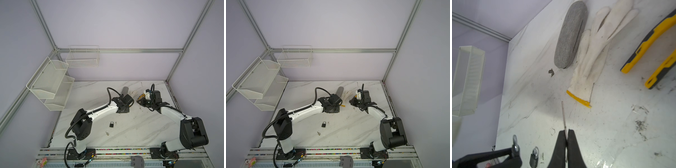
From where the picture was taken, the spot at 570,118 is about 240mm away.
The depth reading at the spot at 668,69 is 123mm.
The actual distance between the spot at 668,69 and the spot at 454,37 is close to 894mm.
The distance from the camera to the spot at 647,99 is 144mm.
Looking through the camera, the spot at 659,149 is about 131mm away.
